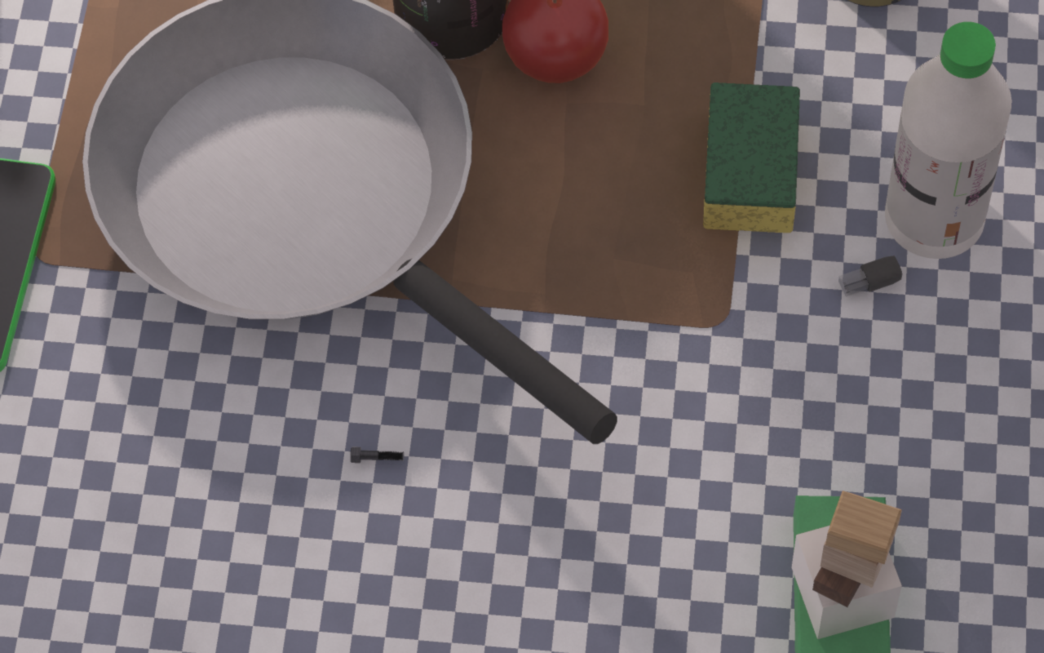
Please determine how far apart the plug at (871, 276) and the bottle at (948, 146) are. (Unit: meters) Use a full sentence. The distance of the plug at (871, 276) from the bottle at (948, 146) is about 0.12m.
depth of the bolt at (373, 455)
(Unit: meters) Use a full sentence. The camera sees the bolt at (373, 455) at a depth of 1.72m.
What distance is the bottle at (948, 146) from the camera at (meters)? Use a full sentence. Looking through the camera, the bottle at (948, 146) is about 1.66m away.
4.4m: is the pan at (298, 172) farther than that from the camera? no
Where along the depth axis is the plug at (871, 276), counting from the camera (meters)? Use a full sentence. The depth of the plug at (871, 276) is 1.76m.
